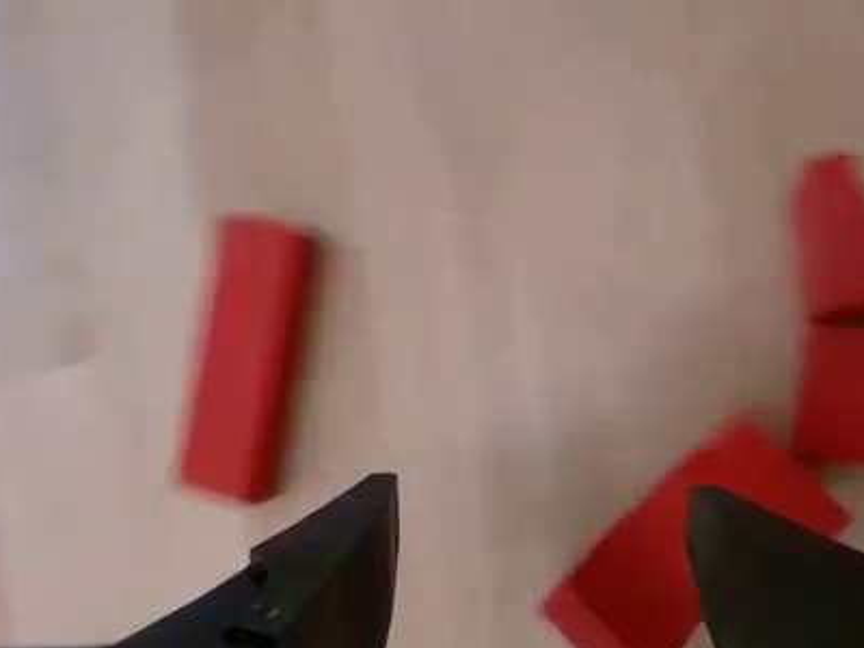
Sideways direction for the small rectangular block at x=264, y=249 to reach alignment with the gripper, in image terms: right.
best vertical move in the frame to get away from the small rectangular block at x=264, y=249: down
